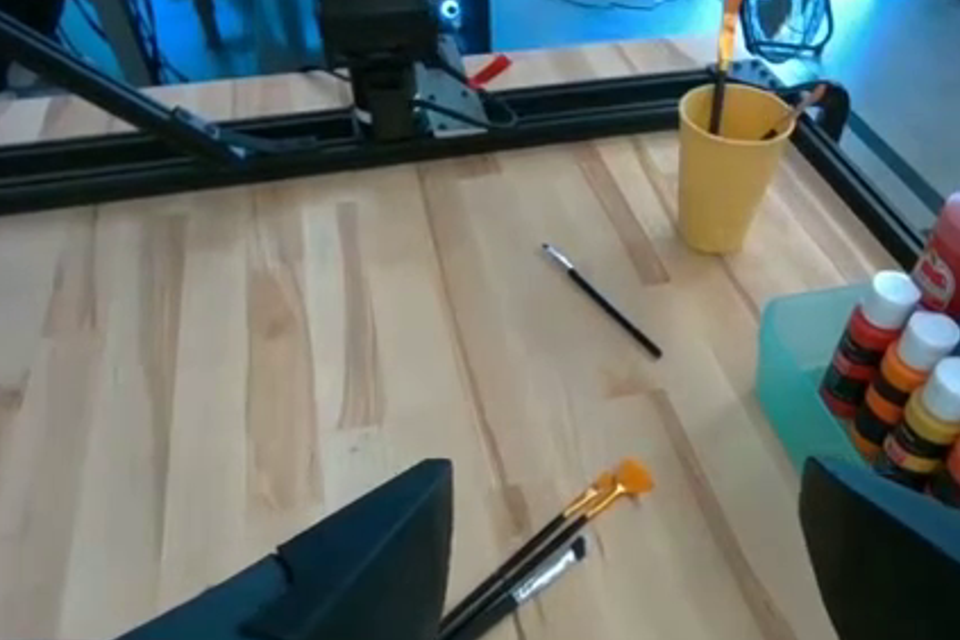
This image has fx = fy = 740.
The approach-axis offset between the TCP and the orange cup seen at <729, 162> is 43.6 cm.
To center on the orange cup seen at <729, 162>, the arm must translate right.
